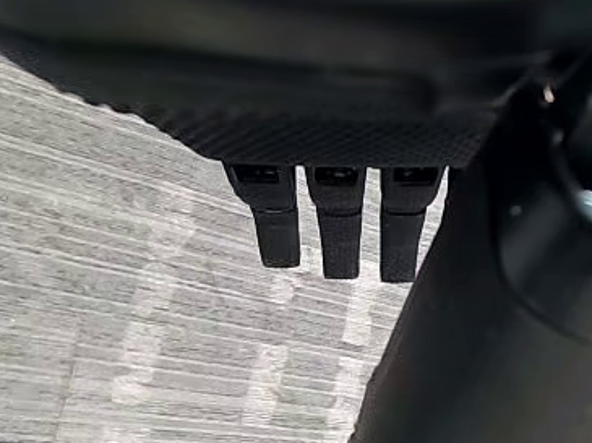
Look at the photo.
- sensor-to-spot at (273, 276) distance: 68.5 cm
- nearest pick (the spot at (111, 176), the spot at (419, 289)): the spot at (419, 289)
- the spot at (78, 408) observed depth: 57.4 cm
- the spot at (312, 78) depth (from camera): 5.3 cm
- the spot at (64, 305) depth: 58.6 cm
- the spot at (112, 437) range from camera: 57.7 cm
